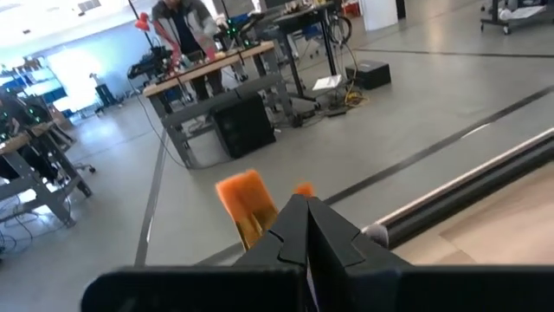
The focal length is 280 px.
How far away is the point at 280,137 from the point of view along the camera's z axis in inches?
108.12

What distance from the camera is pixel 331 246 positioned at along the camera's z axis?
6.9 centimetres

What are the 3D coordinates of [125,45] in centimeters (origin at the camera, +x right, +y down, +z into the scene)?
(-256.5, -189.0, 464.5)

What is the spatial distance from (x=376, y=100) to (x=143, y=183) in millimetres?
2470

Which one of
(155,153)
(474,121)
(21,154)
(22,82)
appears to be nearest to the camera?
(474,121)

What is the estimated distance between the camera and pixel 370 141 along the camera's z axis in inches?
84.68

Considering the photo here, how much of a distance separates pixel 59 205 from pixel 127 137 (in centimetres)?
218.4

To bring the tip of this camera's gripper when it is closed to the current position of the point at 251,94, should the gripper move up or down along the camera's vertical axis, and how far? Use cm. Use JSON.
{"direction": "up", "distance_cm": 59.4}

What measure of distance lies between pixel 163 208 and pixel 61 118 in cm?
380.7

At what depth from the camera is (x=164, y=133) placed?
13.408 feet

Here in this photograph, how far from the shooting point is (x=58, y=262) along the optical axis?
204.3cm

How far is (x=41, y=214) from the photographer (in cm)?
263.4

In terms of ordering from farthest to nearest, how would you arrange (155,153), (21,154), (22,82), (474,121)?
(22,82)
(155,153)
(21,154)
(474,121)

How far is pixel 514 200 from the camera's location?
0.902 feet

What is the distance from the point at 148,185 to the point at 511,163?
287.4 cm

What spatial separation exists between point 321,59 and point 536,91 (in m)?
2.945

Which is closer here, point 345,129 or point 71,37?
point 345,129

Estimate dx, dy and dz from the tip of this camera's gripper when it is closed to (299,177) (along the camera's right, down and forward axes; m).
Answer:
(0.138, 0.114, 1.923)

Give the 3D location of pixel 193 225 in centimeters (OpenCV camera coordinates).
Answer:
(-59.0, 45.9, 192.0)

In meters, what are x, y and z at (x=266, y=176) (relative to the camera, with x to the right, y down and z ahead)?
(-0.104, 0.137, 2.193)

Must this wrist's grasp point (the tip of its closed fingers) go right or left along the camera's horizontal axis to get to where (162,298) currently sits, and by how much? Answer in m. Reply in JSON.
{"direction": "left", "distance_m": 0.025}

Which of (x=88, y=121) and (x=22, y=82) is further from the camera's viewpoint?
(x=88, y=121)

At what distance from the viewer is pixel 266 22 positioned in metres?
2.873

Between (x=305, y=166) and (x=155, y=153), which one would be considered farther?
(x=155, y=153)

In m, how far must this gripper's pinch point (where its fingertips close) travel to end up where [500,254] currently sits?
0.225

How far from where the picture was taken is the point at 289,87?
3377 mm

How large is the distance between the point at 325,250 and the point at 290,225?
0.039 feet
